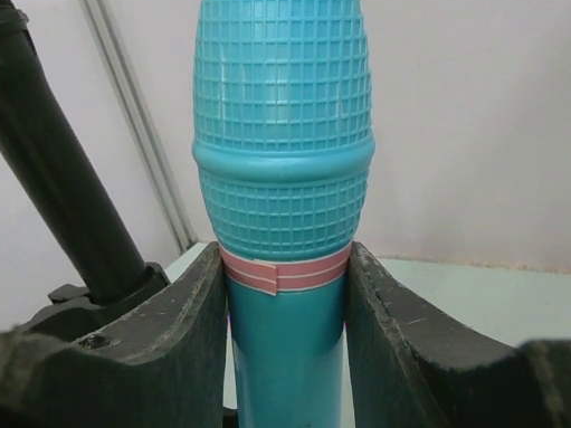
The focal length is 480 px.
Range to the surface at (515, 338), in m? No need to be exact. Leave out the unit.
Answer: 0.49
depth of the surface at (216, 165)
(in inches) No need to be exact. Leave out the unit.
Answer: 4
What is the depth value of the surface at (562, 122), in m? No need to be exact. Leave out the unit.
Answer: 0.51
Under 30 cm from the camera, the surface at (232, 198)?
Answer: Yes.
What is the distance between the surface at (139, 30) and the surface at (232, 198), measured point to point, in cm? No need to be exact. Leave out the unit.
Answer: 73
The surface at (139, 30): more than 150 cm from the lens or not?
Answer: No.
